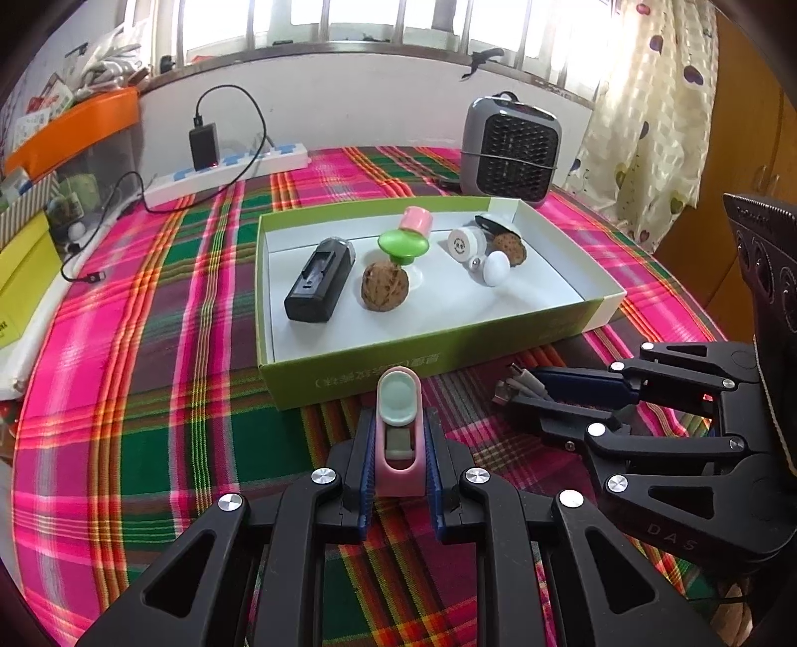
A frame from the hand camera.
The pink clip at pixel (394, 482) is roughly 17 mm across.
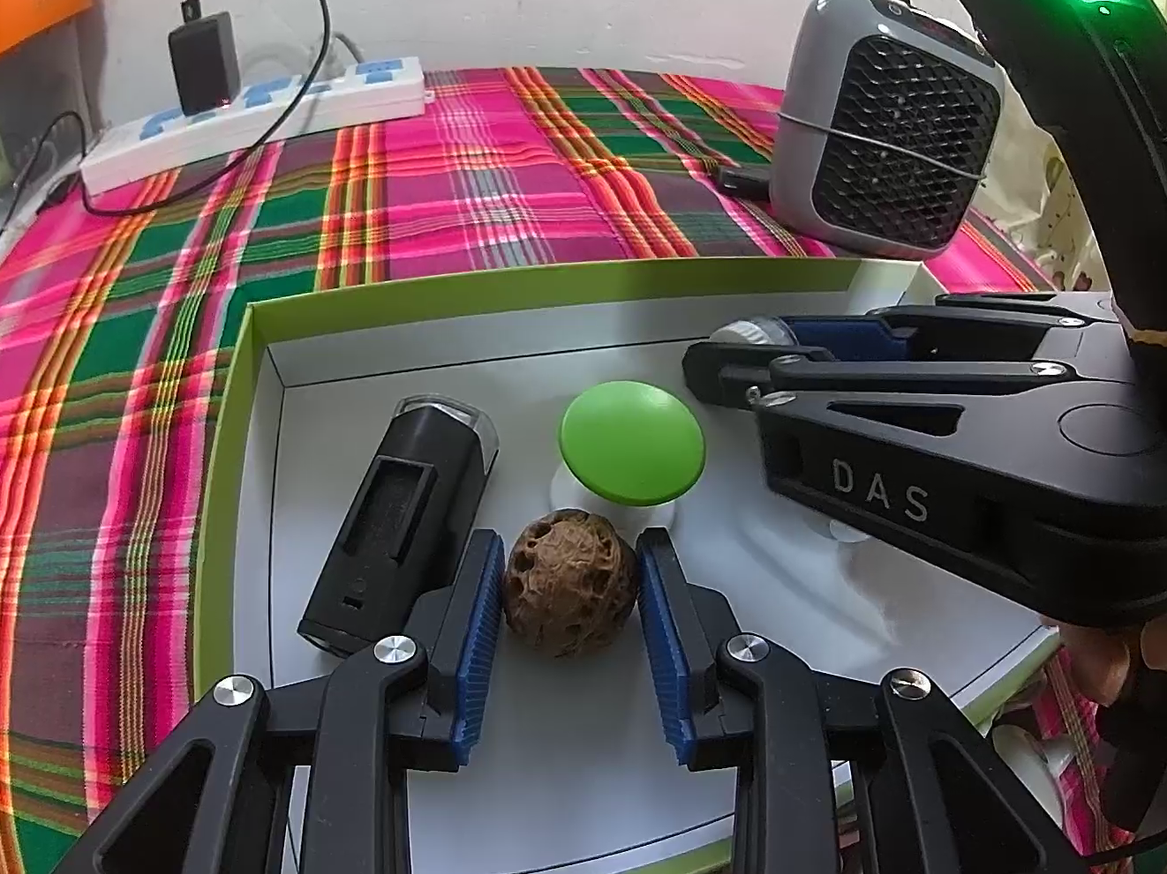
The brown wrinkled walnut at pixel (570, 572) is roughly 28 mm across.
